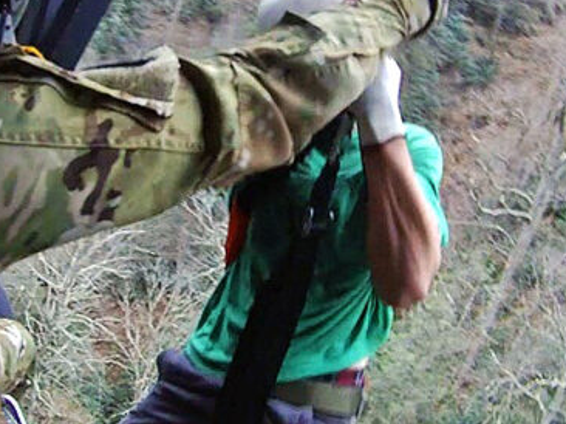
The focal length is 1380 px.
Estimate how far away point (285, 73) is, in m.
1.677
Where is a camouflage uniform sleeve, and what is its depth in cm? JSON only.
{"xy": [99, 141], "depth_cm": 155.9}
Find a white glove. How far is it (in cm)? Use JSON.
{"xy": [379, 106], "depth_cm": 209.9}
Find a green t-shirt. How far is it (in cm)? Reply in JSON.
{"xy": [336, 273], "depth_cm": 235.6}
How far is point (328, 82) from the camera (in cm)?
170.3
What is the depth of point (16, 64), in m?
1.556
